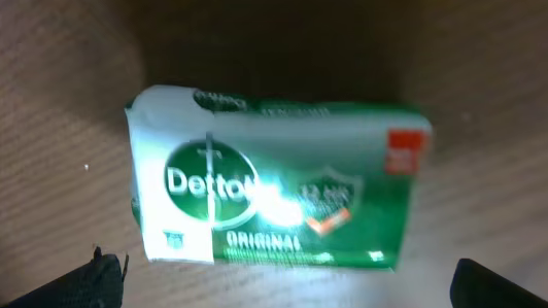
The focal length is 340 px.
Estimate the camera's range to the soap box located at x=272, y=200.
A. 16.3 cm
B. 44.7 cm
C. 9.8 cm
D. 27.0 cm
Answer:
C
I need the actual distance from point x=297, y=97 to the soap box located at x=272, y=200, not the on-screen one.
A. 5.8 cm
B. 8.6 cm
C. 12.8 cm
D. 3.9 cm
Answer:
D
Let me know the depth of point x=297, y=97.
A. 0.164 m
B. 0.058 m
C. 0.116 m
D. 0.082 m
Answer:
C
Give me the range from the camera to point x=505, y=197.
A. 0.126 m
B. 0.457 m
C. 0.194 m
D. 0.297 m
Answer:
A
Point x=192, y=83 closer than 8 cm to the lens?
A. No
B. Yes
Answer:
A
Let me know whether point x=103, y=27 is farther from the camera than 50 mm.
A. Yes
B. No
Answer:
A
